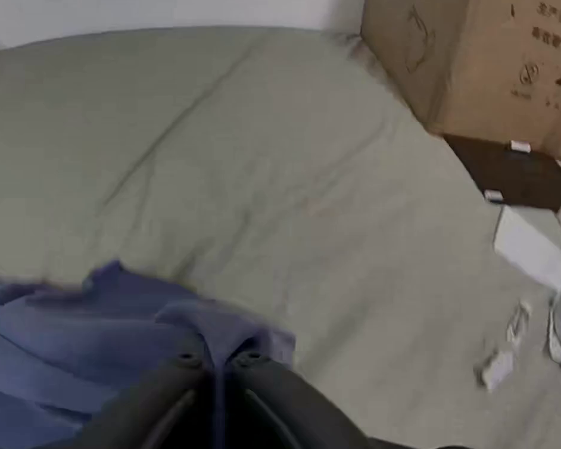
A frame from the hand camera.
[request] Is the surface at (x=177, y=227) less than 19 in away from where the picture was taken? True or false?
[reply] true
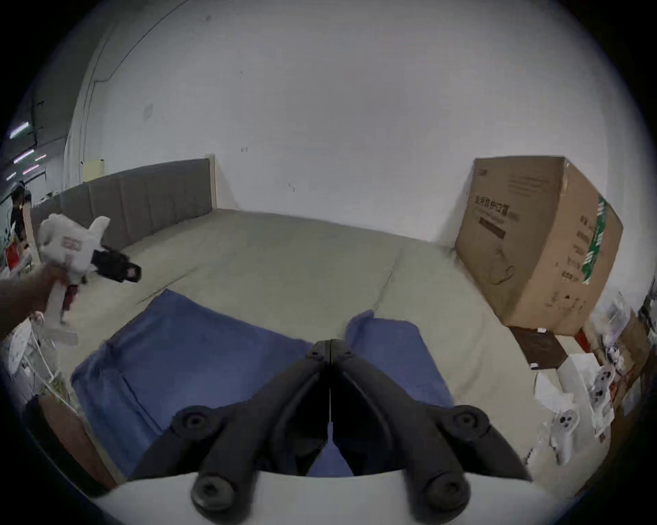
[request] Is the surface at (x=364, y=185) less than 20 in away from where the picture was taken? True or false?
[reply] false
